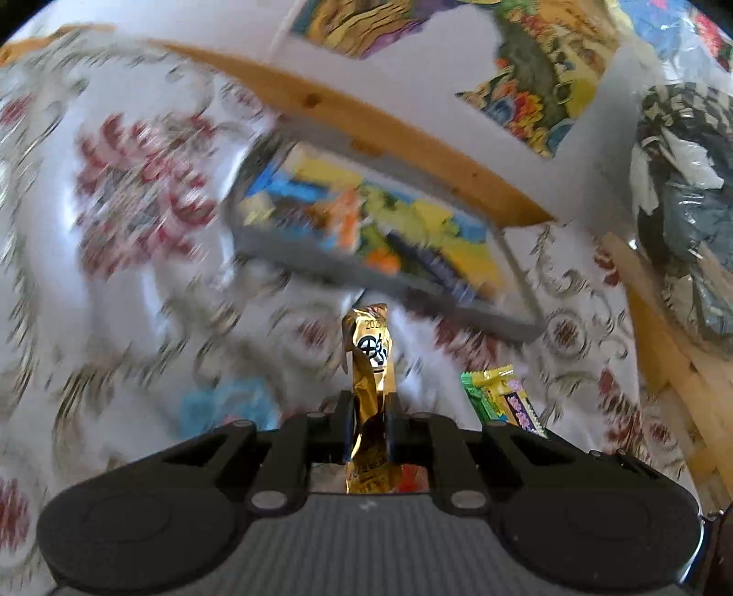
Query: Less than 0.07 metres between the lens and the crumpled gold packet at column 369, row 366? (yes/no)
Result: no
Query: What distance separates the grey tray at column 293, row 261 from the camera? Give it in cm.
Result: 28.8
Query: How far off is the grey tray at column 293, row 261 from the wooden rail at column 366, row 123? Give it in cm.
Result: 28.6
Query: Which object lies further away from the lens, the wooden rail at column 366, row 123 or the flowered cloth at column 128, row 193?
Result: wooden rail
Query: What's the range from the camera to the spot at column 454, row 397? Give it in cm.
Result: 28.9
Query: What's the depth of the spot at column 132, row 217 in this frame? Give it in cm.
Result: 21.7
